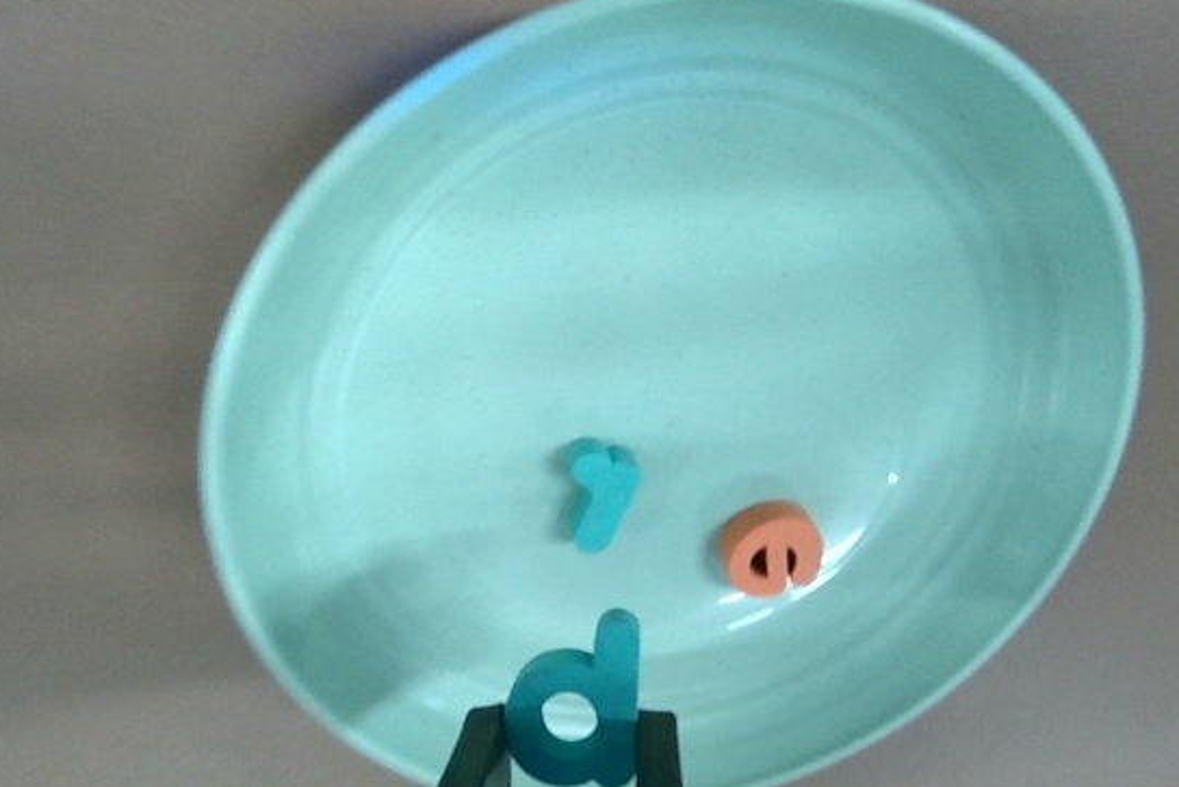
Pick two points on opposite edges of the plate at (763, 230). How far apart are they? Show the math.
Real size ≈ 19.0 cm
Edge pixels: (213, 362), (1134, 395)
Apparent size = sqrt((1134 - 213)^2 + (395 - 362)^2) = 922 px
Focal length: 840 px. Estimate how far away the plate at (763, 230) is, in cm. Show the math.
Depth = focal length * real size / apparent size = 840 * 19.0 / 922 = 17.3 cm
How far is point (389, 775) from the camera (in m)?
0.239
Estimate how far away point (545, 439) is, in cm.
18.6
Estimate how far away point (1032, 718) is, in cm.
28.4
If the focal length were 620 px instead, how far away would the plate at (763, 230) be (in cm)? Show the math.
Depth = focal length * real size / apparent size = 620 * 19.0 / 922 = 12.8 cm
